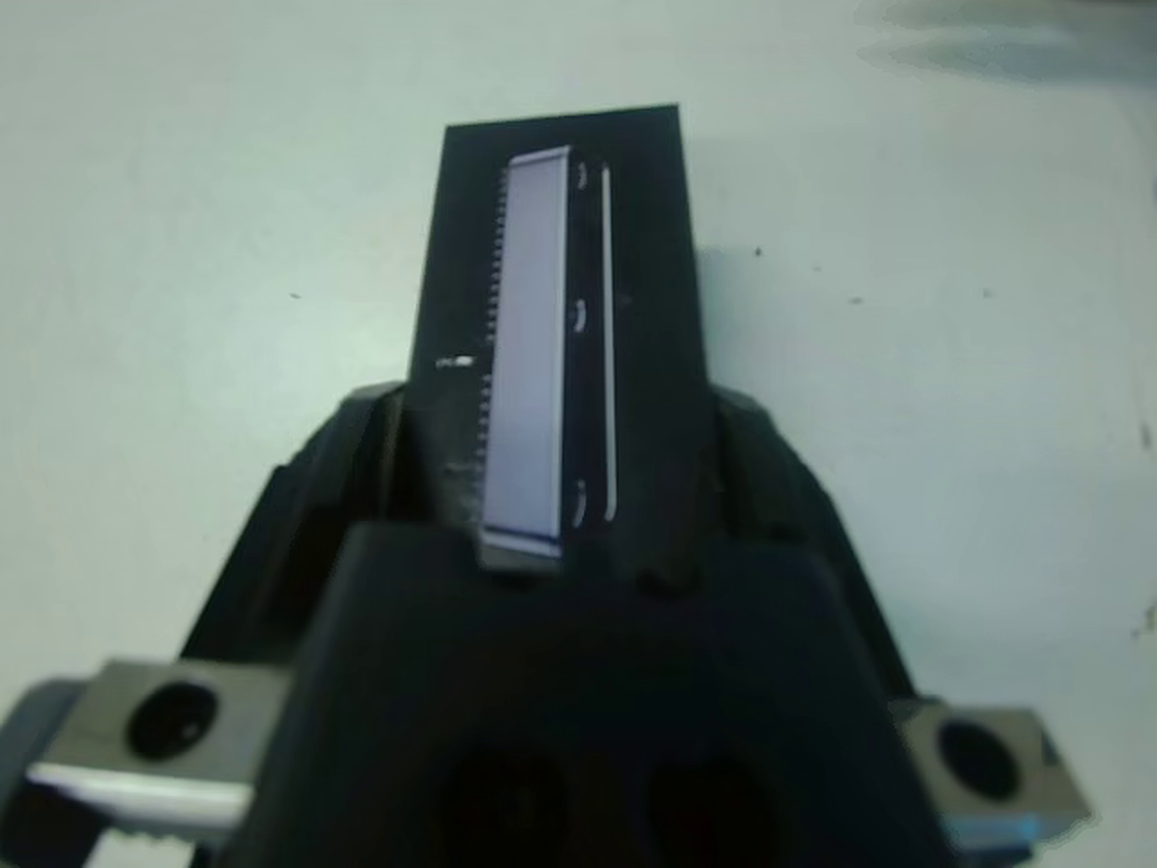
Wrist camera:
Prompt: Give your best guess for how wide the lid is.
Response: ~5.5 cm

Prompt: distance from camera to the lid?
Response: ~10.4 cm

